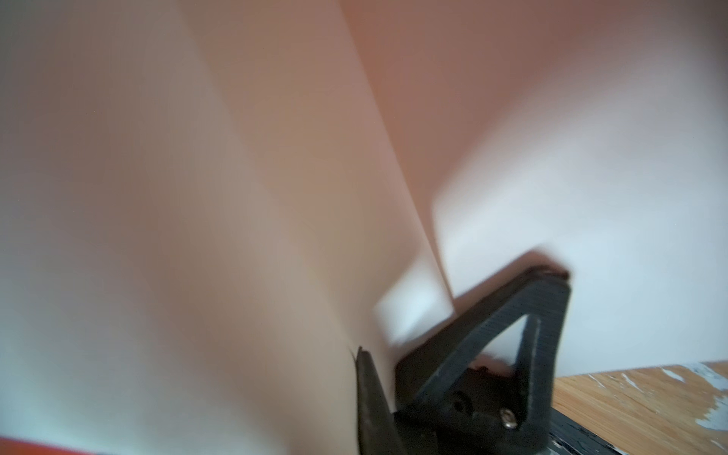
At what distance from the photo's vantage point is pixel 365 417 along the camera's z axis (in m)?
0.07

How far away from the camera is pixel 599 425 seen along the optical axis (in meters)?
0.23

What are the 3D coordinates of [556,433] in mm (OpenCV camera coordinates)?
(250, 245, 317)

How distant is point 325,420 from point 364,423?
1.3 cm

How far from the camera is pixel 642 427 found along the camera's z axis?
193 millimetres

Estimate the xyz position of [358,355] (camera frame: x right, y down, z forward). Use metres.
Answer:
(0.001, 0.044, 0.090)

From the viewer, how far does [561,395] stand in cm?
25.5

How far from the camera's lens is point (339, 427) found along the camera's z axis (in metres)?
0.06

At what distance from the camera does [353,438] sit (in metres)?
0.06

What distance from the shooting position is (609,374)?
188 mm

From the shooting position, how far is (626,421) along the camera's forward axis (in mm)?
203

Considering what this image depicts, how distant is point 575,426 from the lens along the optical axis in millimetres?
272

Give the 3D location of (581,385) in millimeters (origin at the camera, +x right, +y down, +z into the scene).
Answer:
(195, 132, 221)
